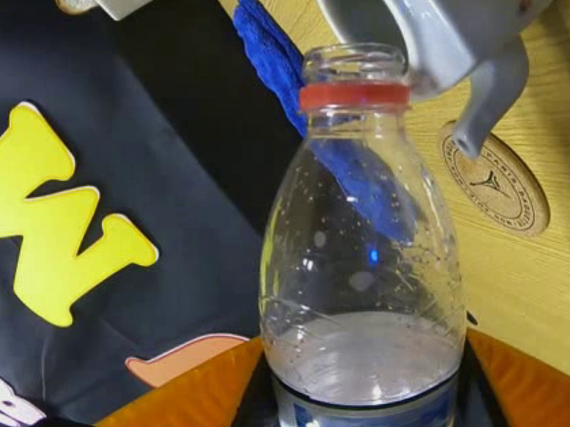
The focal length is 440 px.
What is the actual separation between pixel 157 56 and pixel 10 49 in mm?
265

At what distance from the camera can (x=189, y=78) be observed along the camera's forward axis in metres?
0.61

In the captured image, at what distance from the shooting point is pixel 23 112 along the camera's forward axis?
1.946ft

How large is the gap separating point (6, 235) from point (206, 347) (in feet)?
1.39

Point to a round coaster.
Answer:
(502, 186)

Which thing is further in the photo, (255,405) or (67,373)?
(67,373)

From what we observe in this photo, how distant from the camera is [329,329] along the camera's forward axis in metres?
0.10

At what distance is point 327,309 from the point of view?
10.3 centimetres

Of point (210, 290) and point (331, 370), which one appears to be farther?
point (210, 290)

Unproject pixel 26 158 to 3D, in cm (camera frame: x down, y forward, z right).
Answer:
(-8.3, 61.8, -43.3)

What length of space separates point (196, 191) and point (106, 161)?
15.5cm

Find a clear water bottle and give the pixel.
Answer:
(362, 261)

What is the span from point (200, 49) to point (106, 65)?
5.99 inches

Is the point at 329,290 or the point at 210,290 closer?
the point at 329,290

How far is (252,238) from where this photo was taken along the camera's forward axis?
696mm

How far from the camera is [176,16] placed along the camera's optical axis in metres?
0.59

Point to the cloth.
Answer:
(271, 50)

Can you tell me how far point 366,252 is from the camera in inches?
3.89

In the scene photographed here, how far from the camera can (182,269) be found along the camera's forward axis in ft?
2.32

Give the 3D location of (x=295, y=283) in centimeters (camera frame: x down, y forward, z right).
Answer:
(2.0, 10.6, 0.2)
